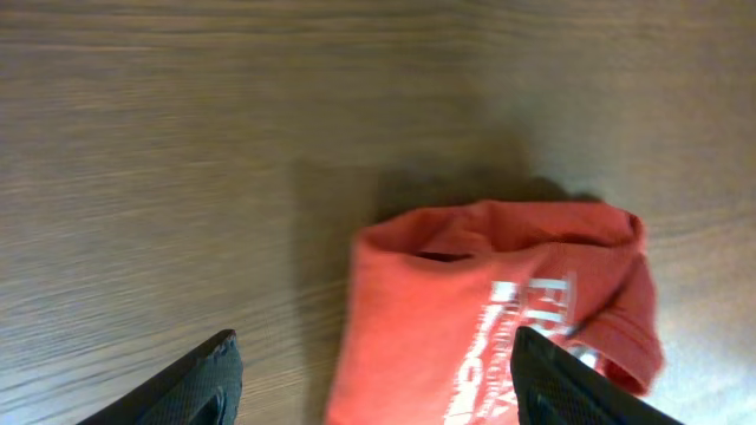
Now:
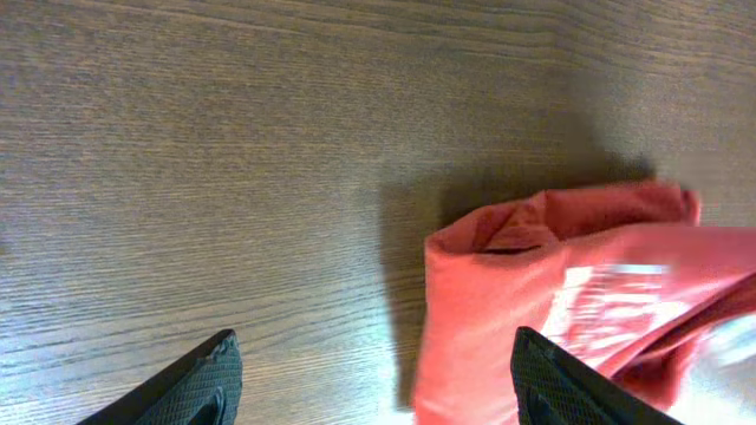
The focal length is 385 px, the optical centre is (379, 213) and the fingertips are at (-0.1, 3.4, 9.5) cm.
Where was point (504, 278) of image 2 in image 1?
[434, 284]
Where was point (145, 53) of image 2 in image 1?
out of view
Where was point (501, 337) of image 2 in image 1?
[426, 347]
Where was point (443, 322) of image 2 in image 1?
[367, 325]
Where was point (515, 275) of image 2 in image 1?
[444, 283]
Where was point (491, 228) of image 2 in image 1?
[427, 231]
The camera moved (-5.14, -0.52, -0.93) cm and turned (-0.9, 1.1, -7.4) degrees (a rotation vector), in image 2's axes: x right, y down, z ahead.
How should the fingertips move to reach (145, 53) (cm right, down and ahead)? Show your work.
Same point in image 1: out of view, so can't triangulate
Estimated depth: about 16.4 cm
Right of the camera: about -10.1 cm
Down from the camera: about -6.9 cm
Offset = (right, down, depth) - fingertips = (-10.1, -6.9, 16.4) - (-0.1, 3.4, 9.5) = (-10.0, -10.3, 6.9) cm
Between the fingers? no
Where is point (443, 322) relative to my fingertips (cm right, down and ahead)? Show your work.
Same point in image 1: (367, 325)
Lens distortion: small
Without the rotation = (367, 325) rotated by (0.9, -1.1, 7.4) degrees = (346, 316)
Shift in x = 346 - 443 = -97 px
Pixels from centre = 346 - 379 = -33 px
Depth = (focal length * move right - pixels from centre * move ahead) / shift = (385 * (-5.14) - (-33) * (-0.93)) / (-97) = (-1978.9 - 30.69) / (-97) = -2009.59 / (-97) = 20.7 cm
Right of the camera = (x - centre x) * depth / focal length = (443 - 379) * 20.7 / 385 = 3.4 cm
Down from the camera = (y - centre y) * depth / focal length = (322 - 213) * 20.7 / 385 = 5.9 cm
Offset = (right, down, depth) - fingertips = (3.4, 5.9, 20.7) - (-0.1, 3.4, 9.5) = (3.5, 2.5, 11.2) cm
Between the fingers? no
